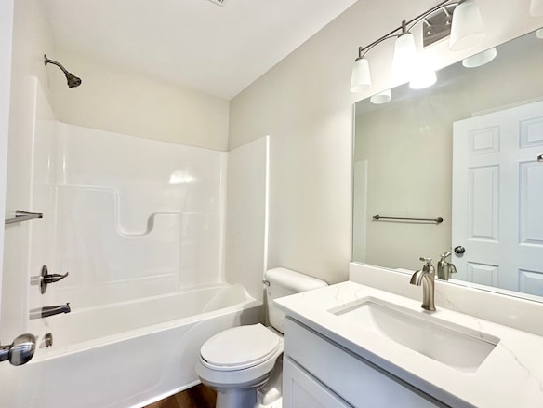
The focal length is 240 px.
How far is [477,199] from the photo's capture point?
998 millimetres

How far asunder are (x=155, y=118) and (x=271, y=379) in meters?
2.30

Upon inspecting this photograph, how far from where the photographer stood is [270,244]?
1992 millimetres

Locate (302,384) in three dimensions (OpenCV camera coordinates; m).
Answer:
(0.11, 0.66, 0.88)

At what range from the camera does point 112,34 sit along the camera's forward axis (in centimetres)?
166

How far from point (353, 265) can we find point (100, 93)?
7.70 feet

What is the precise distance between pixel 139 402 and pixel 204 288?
1.02 metres

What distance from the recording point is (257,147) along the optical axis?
213cm

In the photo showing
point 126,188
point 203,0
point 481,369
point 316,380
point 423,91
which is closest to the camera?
point 481,369

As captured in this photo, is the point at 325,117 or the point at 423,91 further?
the point at 325,117

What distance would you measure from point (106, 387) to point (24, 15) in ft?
6.21

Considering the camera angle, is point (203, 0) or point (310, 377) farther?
point (203, 0)

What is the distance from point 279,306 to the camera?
39.1 inches

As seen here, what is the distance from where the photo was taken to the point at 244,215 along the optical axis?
2.28 metres

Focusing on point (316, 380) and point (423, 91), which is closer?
point (316, 380)

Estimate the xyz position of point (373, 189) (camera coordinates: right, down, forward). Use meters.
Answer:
(0.56, -0.08, 1.37)

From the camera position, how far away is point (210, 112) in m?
2.54

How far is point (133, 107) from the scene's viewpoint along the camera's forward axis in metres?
2.12

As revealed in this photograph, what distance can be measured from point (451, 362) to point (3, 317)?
162 cm

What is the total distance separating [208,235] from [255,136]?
3.58 feet

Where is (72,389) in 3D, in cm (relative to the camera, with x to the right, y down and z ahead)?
(-106, 99, 123)

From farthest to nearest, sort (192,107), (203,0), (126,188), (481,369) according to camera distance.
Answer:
(192,107) > (126,188) > (203,0) > (481,369)

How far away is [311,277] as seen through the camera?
63.2 inches
